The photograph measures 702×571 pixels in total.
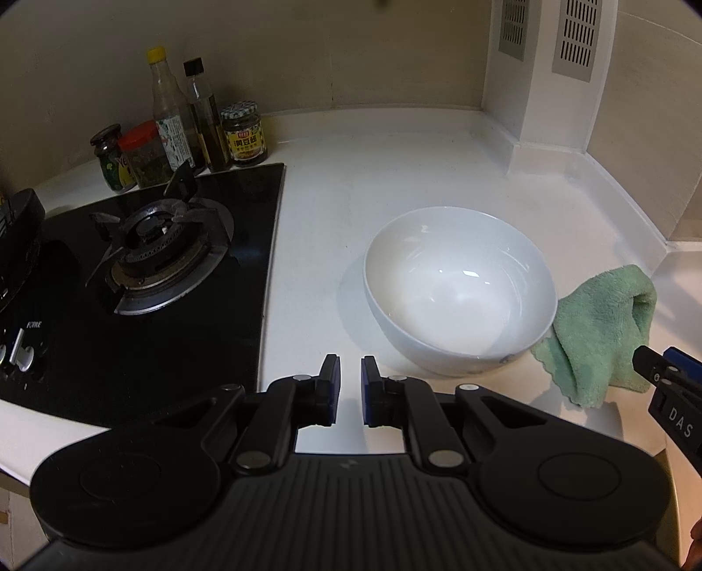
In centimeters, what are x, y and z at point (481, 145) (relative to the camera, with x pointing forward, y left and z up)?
(52.4, -23.4, 25.9)

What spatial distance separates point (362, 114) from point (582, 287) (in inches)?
17.75

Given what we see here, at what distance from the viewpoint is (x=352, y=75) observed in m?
0.472

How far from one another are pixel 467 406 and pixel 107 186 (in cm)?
71.4

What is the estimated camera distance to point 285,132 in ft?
1.749

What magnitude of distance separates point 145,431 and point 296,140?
1.878 ft

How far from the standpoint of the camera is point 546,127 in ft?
1.332

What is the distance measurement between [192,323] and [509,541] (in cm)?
31.7

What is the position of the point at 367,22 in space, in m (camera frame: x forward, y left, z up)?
(0.396, -0.024, 0.422)

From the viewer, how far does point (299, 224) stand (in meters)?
0.393

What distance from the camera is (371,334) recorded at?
0.955 ft

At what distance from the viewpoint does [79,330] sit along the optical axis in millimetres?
290

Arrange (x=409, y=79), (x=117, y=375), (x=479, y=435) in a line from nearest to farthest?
(x=479, y=435) < (x=117, y=375) < (x=409, y=79)

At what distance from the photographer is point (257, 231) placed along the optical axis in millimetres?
381

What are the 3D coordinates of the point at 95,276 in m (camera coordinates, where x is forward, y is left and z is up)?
(0.265, 0.267, 0.011)

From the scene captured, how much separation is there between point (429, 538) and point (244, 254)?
1.150ft

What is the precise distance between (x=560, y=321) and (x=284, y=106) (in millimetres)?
527

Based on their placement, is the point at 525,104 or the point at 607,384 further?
the point at 525,104

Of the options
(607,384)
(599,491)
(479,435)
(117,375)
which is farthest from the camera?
(117,375)

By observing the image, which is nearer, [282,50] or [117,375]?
[117,375]

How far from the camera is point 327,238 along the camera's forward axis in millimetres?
374

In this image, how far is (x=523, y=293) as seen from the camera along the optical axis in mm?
265

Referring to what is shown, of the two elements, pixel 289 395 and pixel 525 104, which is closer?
pixel 289 395
